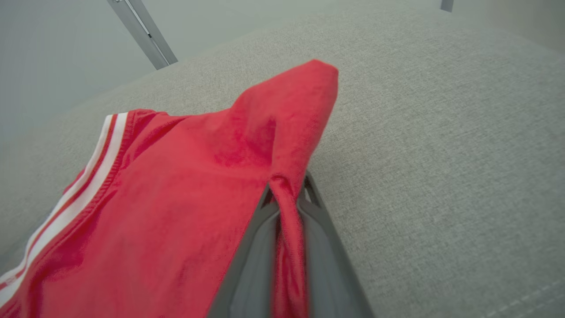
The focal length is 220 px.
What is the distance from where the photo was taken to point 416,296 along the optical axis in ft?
0.328

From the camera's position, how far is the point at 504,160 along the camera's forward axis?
12.6 centimetres

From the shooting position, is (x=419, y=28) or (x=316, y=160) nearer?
(x=316, y=160)

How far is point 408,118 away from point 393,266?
0.106 meters

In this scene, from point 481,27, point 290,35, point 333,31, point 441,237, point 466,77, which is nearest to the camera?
point 441,237

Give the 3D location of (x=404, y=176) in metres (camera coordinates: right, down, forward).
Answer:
(0.076, 0.011, 0.134)

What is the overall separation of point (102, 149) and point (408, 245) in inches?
8.90

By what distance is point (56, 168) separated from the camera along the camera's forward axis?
0.232 meters

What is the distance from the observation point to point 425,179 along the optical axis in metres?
0.130

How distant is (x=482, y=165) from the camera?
12.7 cm

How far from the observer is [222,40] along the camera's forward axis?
26.74 inches

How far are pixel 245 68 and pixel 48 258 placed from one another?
0.247 metres

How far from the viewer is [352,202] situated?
0.436 ft

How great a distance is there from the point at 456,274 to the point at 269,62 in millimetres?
260

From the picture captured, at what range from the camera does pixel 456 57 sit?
193 millimetres

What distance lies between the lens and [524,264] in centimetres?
9.5

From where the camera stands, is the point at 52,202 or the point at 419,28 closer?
the point at 52,202

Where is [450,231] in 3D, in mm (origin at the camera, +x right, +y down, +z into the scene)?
(88, 38, 111)

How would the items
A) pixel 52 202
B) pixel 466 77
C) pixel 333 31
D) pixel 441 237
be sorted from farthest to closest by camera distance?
pixel 333 31, pixel 52 202, pixel 466 77, pixel 441 237

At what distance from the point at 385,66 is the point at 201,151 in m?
0.185

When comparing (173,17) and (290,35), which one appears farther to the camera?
(173,17)

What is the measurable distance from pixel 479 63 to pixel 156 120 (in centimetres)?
27.8

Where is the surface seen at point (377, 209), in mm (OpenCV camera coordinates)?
(55, 30, 127)
